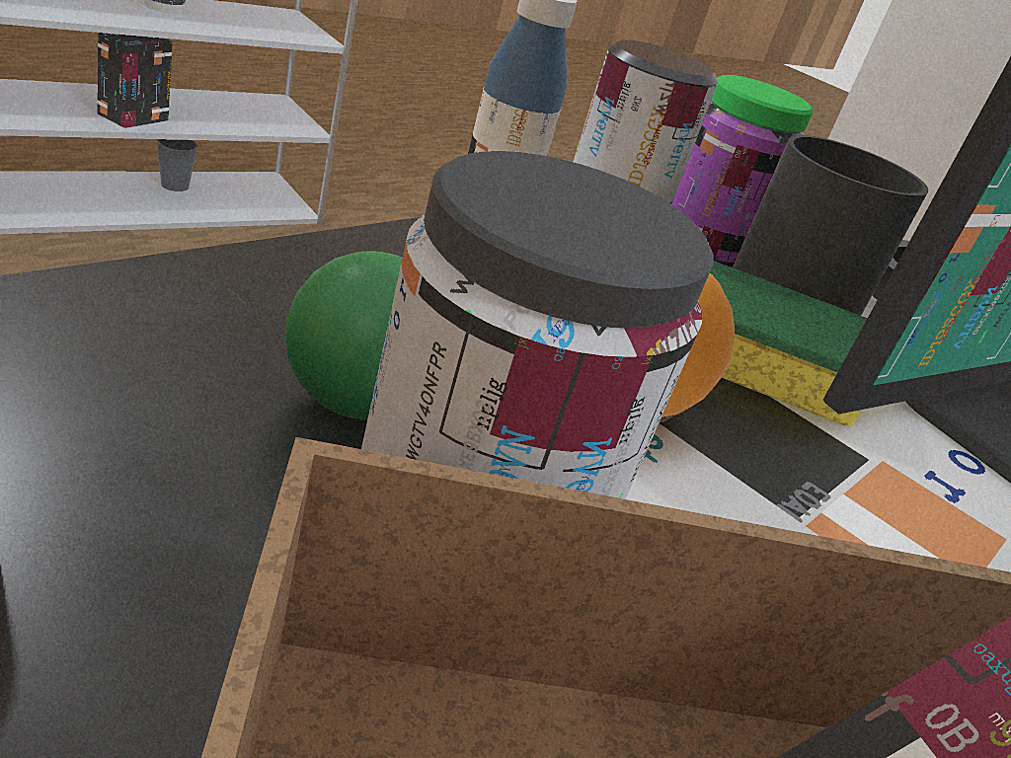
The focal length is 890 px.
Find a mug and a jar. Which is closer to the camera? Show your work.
Mug: pixel (830, 221), depth ≈ 49.0 cm
Jar: pixel (537, 323), depth ≈ 22.4 cm
Comparison: 22.4 < 49.0
Closer to the camera: jar
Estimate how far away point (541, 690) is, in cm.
27.1
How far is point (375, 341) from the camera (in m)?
0.322
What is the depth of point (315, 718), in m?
0.244
